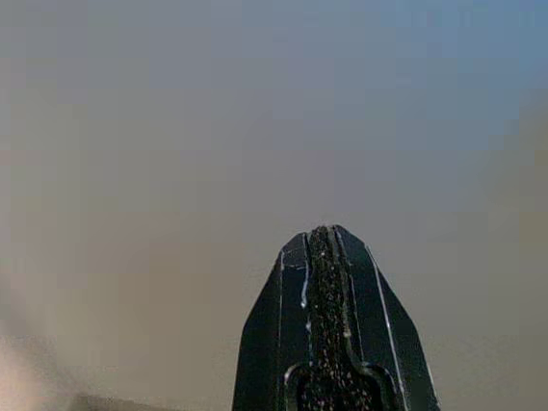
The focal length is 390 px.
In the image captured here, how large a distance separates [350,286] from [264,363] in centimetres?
2.3

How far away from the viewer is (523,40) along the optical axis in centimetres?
25.0

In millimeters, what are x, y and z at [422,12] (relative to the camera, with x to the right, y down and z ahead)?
(97, -127, 254)

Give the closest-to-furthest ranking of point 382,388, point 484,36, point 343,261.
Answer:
point 382,388 → point 343,261 → point 484,36

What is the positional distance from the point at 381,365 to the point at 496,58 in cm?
26.6

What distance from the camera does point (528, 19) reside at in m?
0.242

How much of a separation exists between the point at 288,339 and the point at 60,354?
88.4 centimetres

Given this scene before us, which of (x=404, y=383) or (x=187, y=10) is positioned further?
(x=187, y=10)

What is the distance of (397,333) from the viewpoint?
7.1 centimetres

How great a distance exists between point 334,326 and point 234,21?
0.891 feet

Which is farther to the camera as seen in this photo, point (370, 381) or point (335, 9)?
point (335, 9)

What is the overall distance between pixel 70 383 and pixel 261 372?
3.230 feet

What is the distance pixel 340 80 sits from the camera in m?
0.296

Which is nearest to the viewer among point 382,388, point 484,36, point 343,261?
point 382,388

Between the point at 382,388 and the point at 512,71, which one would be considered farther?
the point at 512,71

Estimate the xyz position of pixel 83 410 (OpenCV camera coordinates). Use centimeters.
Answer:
(-43.5, 46.7, 89.9)

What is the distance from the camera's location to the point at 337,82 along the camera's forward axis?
29.7 centimetres

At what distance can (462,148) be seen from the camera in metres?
0.305

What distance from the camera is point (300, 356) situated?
67 millimetres

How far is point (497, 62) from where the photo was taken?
26.2cm

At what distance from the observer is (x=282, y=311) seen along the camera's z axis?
74 mm

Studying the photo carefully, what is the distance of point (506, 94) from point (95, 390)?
3.056 ft

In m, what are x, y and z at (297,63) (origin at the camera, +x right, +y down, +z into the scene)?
(0.017, -0.108, 0.296)
